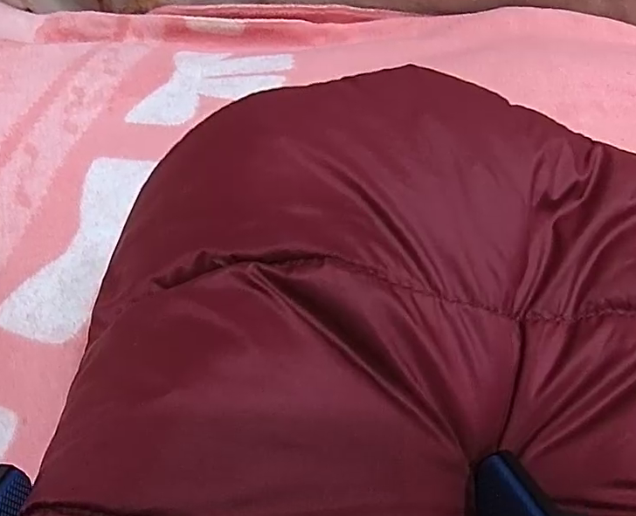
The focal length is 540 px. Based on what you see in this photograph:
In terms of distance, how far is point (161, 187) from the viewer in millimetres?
135

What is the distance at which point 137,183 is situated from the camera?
261 millimetres

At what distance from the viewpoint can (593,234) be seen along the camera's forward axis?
0.119m

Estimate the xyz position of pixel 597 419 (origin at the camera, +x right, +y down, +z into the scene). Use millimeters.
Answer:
(62, 33, 102)

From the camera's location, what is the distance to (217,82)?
1.065ft

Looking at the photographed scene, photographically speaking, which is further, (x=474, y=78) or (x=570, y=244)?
(x=474, y=78)

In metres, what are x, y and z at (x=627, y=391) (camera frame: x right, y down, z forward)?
(0.069, 0.027, 0.102)

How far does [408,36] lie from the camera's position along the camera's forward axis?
35.2 cm

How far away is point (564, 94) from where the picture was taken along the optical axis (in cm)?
28.0

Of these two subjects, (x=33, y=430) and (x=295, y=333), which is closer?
(x=295, y=333)

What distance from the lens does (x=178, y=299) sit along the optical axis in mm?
107

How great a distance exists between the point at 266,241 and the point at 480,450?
0.064m

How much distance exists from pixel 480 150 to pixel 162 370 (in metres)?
0.088

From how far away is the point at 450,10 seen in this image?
373 millimetres

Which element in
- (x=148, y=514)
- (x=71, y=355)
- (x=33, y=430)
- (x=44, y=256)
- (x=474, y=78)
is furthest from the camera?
(x=474, y=78)

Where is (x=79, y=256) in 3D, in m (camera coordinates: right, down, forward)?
(-0.108, -0.002, 0.229)

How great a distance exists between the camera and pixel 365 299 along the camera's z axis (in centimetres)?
10.5

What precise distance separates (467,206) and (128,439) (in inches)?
3.42

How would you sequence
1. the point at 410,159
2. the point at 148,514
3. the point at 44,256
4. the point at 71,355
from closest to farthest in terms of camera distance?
the point at 148,514 → the point at 410,159 → the point at 71,355 → the point at 44,256

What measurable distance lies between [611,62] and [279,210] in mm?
300

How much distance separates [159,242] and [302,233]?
3.4 centimetres

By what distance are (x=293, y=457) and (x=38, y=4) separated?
17.67 inches
